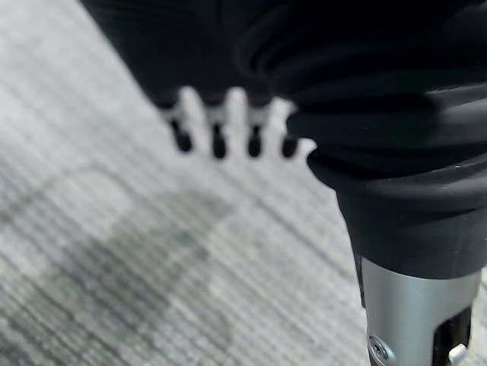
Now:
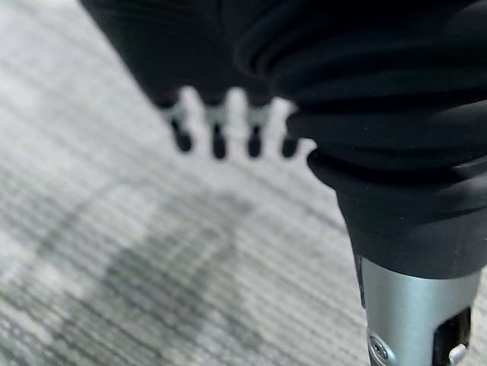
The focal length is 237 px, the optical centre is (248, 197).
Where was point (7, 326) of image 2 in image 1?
out of view
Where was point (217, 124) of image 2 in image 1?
on the gripper
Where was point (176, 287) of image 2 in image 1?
[137, 285]
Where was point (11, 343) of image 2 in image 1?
out of view
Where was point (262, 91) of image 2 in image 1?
on the gripper
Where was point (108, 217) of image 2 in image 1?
[79, 203]
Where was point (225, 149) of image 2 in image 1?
on the gripper
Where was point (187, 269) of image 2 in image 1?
[152, 267]
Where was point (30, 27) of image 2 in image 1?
out of view
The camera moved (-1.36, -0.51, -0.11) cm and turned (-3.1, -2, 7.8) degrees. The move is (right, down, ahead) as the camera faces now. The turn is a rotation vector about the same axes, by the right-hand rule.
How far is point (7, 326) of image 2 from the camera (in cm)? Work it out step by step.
Match in image 1: out of view, so can't triangulate
Depth ~ 17.7 cm
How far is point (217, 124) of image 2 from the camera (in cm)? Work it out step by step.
Match in image 1: it moves with the camera, so can't triangulate
Depth ~ 15.8 cm
